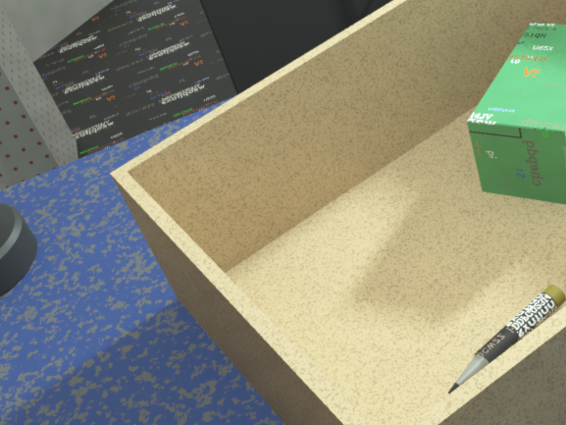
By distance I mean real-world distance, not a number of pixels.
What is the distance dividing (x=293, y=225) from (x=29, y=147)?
1737 millimetres

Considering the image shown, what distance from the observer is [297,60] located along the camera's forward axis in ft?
2.15

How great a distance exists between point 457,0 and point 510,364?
0.36 meters

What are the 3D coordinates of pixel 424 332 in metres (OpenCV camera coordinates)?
(0.088, 0.075, 0.599)

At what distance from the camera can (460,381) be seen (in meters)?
0.55

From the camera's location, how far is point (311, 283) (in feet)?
2.17

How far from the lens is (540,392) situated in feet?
1.43

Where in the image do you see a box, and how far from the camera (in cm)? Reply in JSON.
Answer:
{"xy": [549, 112], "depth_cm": 61.9}

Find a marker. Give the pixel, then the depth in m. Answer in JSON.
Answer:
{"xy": [514, 331], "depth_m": 0.563}

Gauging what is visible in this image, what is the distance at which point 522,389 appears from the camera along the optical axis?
42.7cm

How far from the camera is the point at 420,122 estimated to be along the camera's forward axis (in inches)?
28.78

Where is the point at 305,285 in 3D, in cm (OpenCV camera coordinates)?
(1.6, 5.0, 66.2)

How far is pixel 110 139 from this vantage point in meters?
2.70

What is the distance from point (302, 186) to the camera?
2.292ft
